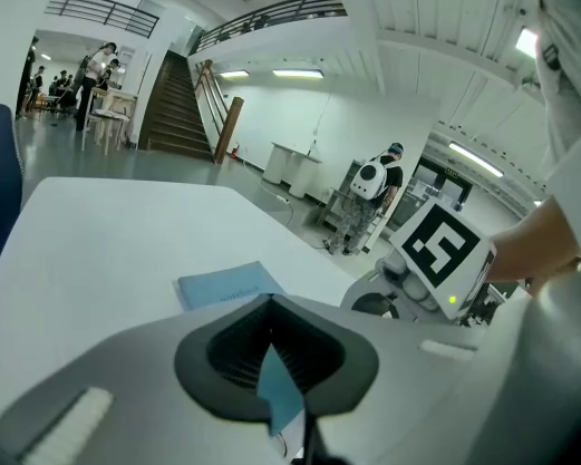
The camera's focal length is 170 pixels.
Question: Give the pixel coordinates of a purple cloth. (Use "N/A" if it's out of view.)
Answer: N/A

